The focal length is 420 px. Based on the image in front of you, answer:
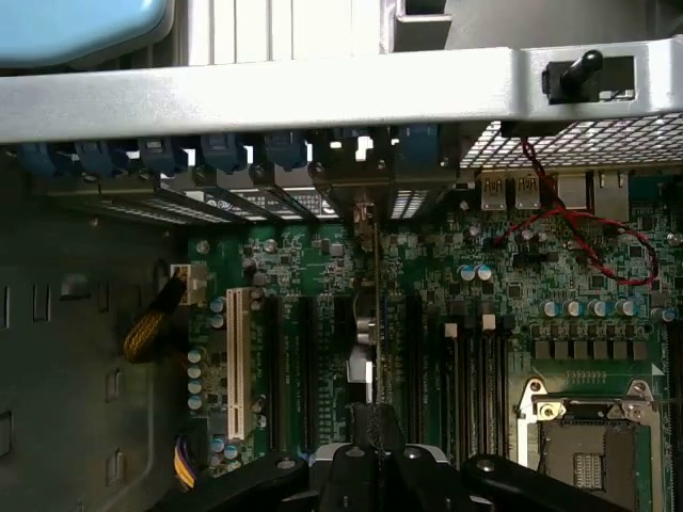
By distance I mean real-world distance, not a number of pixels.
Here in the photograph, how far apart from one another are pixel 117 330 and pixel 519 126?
0.193 meters

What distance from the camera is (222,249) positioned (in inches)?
10.09

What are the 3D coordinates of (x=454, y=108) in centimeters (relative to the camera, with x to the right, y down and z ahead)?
(2.6, -3.5, 9.5)

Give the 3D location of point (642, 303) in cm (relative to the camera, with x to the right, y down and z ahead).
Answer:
(16.9, 2.4, 23.2)

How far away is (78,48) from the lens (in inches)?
9.76

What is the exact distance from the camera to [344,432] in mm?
246

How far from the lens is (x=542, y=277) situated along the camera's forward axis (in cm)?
23.8

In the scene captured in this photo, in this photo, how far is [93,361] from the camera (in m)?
0.184

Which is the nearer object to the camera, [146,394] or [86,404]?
[86,404]

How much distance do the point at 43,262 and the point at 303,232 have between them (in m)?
0.133

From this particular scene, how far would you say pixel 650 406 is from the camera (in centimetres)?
22.9

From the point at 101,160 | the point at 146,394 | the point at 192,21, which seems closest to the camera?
the point at 101,160

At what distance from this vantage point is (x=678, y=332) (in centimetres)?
22.9

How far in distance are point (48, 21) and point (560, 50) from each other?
286 millimetres

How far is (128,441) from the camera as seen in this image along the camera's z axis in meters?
0.207

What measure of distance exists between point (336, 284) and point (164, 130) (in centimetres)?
16.0

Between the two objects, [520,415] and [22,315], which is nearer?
[22,315]

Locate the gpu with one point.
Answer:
(375, 309)
